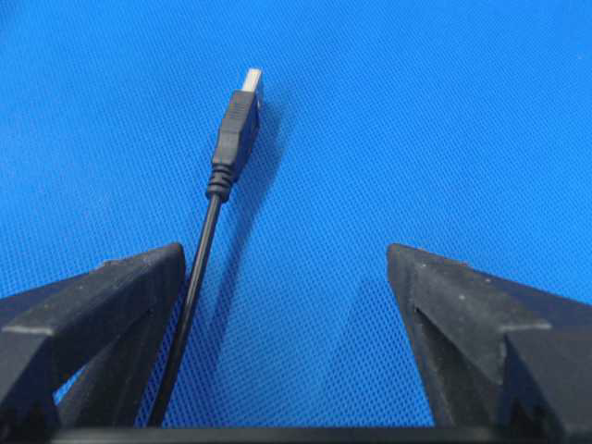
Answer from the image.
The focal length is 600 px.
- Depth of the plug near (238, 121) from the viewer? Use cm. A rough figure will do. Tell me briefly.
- That's 16 centimetres.
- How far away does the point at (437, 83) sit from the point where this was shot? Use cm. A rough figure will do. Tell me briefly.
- Roughly 19 centimetres from the viewpoint.
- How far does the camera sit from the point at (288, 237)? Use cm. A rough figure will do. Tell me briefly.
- Roughly 16 centimetres.
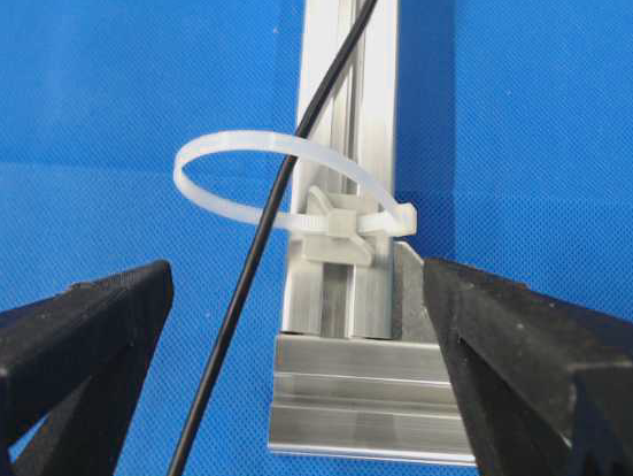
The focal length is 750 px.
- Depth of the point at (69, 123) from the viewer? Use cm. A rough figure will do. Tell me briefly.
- That's 26 centimetres.
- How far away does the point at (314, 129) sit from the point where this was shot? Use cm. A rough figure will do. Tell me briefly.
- Roughly 23 centimetres from the viewpoint.
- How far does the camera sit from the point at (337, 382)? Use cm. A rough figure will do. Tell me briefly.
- Roughly 20 centimetres.
